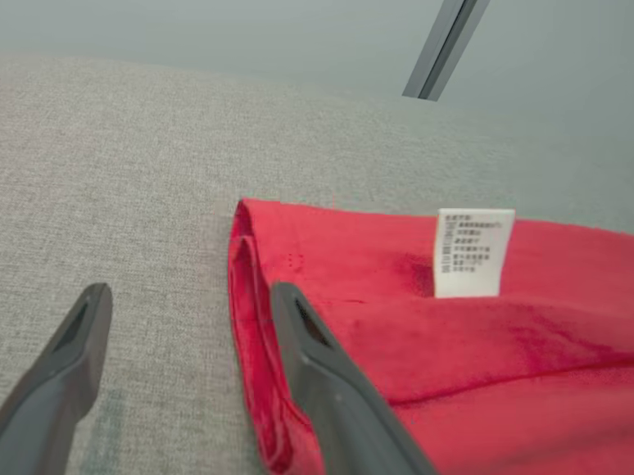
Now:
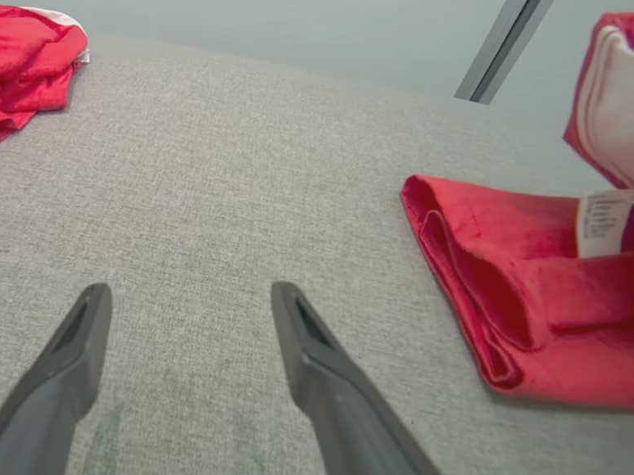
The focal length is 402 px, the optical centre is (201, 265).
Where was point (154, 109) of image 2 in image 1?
[55, 146]
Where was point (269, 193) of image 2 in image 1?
[189, 250]
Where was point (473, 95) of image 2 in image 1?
[422, 91]
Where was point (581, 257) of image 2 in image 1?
moved
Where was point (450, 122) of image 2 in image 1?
[401, 131]
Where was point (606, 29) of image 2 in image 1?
moved
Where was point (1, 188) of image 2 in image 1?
out of view
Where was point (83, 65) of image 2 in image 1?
out of view
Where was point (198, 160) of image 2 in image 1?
[102, 213]
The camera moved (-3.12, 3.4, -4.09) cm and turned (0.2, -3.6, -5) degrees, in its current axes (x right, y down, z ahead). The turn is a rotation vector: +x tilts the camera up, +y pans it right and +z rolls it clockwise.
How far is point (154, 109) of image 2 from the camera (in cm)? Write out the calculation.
Match in image 1: (55, 146)
Lens distortion: small
With the camera's turn undone = (55, 146) rotated by (-0.2, 3.6, 5) degrees = (94, 139)
Shift in x = 94 - 154 = -60 px
Pixels from centre = 94 - 201 = -107 px
Depth = (focal length * move right - pixels from centre * move ahead) / shift = (402 * (-3.12) - (-107) * (-4.09)) / (-60) = (-1254.24 - 437.63) / (-60) = -1691.87 / (-60) = 28.2 cm
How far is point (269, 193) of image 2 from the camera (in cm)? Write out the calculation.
Match in image 1: (189, 250)
Lens distortion: small
With the camera's turn undone = (189, 250) rotated by (-0.2, 3.6, 5) degrees = (216, 252)
Shift in y = 252 - 193 = 59 px
Pixels from centre = 252 - 265 = -13 px
Depth = (focal length * move down - pixels from centre * move ahead) / shift = (402 * 3.4 - (-13) * (-4.09)) / 59 = (1366.8 - 53.17) / 59 = 1313.63 / 59 = 22.3 cm
